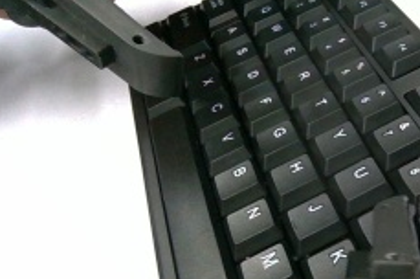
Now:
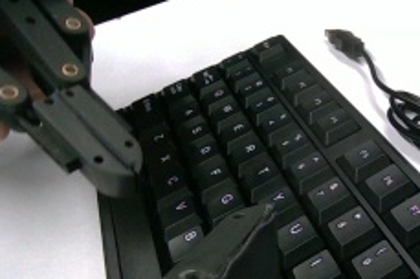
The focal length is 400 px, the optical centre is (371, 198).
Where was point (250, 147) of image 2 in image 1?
[304, 74]
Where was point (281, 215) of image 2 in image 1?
[343, 155]
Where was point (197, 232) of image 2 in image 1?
[246, 168]
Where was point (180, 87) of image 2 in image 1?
[221, 0]
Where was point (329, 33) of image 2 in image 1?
out of view
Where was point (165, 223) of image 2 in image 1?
[211, 154]
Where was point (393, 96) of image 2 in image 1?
out of view
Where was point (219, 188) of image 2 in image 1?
[270, 119]
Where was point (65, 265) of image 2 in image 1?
[103, 192]
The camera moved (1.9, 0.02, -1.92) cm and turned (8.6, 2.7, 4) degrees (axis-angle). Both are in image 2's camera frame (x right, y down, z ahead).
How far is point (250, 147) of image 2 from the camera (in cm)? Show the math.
Same point in image 1: (304, 74)
Lens distortion: small
With the camera's turn undone = (304, 74) rotated by (-8.6, -2.7, -4) degrees = (281, 142)
Parallax in x = 281 - 250 = 31 px
Pixels from centre = 281 - 371 = -90 px
Depth = (focal length · move right - pixels from centre · move ahead) / parallax = (400 · 1.9 - (-90) · (-1.92)) / 31 = (760 - 172.8) / 31 = 587.2 / 31 = 18.9 cm
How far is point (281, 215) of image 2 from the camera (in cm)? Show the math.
Same point in image 1: (343, 155)
Lens distortion: small
With the camera's turn undone = (343, 155) rotated by (-8.6, -2.7, -4) degrees = (323, 218)
Parallax in x = 323 - 281 = 42 px
Pixels from centre = 323 - 371 = -48 px
Depth = (focal length · move right - pixels from centre · move ahead) / parallax = (400 · 1.9 - (-48) · (-1.92)) / 42 = (760 - 92.16) / 42 = 667.84 / 42 = 15.9 cm
